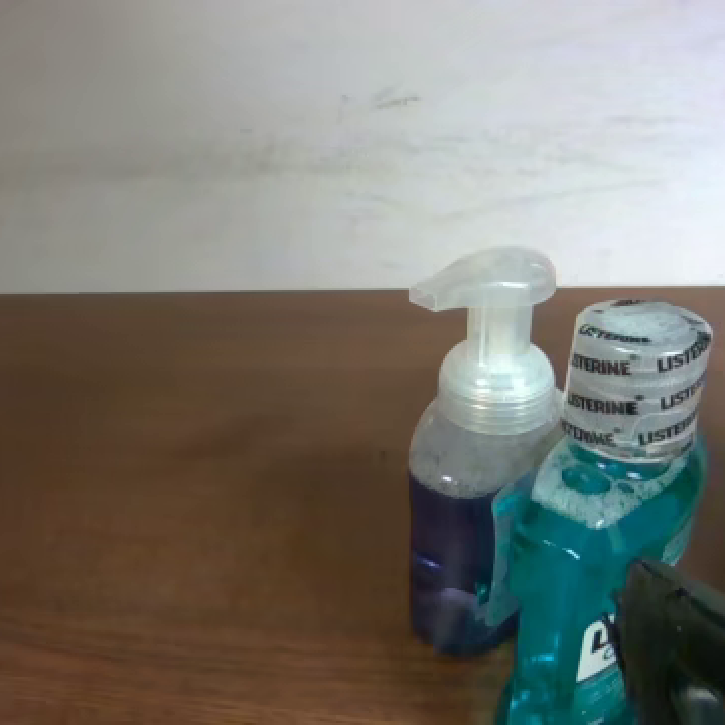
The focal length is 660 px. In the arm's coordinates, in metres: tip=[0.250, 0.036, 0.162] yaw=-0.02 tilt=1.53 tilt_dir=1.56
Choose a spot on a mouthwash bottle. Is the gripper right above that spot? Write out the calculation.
Mouthwash bottle: pixel (607, 512)
Going straight down, the gripper lands: below the image
Gap right in the image ~ 0.072 m
Gap up in the image ~ 0.058 m
Image right, in the arm's axes = (cos(yaw), sin(yaw)) = (cos(-0.02), sin(-0.02)) = (1.000, -0.020)
Image up, in the arm's axes = (-sin(yaw), cos(yaw)) = (0.020, 1.000)
Move = gap right * image right + gap up * image up = 0.072 * (1.000, -0.020) + 0.058 * (0.020, 1.000) = (0.073, 0.057) m
New position = tip + move = (0.250, 0.036) + (0.073, 0.057) = (0.323, 0.093) m
Length of the move = sqrt(0.073**2 + 0.057**2) = 0.093 m
Lined up (within 0.02 m)? 0.093 >= 0.02, so no
